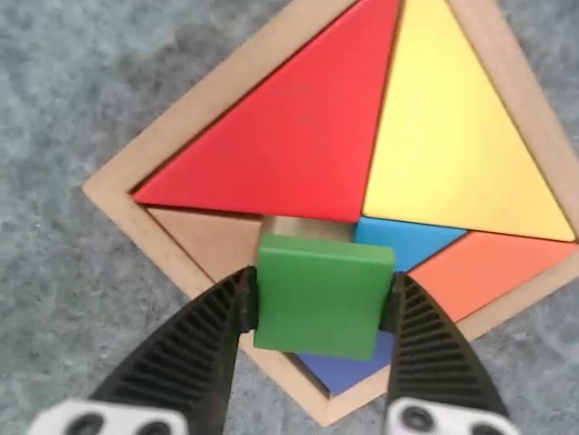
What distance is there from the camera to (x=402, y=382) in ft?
0.275

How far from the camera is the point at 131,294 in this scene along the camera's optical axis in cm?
14.4

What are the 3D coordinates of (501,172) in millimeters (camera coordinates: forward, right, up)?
(124, 62, 14)

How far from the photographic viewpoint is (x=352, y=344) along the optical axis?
0.412 feet

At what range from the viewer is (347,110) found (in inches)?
4.59

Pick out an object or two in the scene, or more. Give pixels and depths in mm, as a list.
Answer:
- red triangle (290, 145): 120 mm
- green square (321, 294): 119 mm
- square wooden tray (122, 211): 127 mm
- yellow triangle (452, 154): 122 mm

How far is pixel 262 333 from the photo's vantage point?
0.126 meters

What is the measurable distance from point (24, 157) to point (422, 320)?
12.6 cm

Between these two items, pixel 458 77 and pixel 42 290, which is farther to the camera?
pixel 42 290

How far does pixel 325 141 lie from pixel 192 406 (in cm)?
7.7

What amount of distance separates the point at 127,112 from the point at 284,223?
0.058 metres

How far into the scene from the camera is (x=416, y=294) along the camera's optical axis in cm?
11.0

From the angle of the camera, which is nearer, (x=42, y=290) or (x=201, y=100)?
(x=201, y=100)

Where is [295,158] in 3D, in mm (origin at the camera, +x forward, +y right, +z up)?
(121, -1, 18)

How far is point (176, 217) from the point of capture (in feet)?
0.420

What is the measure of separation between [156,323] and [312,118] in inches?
3.62

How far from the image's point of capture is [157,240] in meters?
0.131
